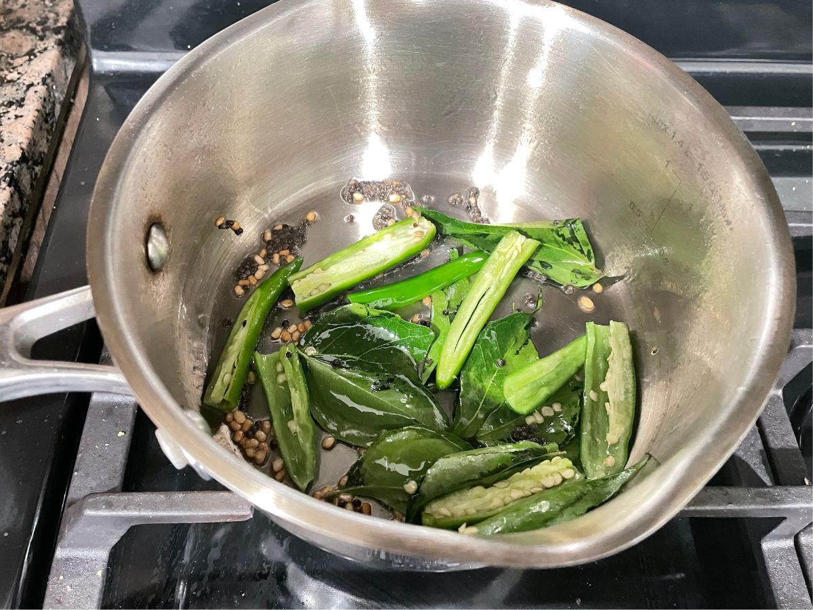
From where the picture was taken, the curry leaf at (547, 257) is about 0.201 m away.
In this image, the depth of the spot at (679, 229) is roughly 0.176 m.
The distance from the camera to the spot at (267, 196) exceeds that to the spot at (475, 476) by 0.049 m.
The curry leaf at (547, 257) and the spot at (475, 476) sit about 0.067 m from each other.
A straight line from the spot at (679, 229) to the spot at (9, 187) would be 0.150 m long.
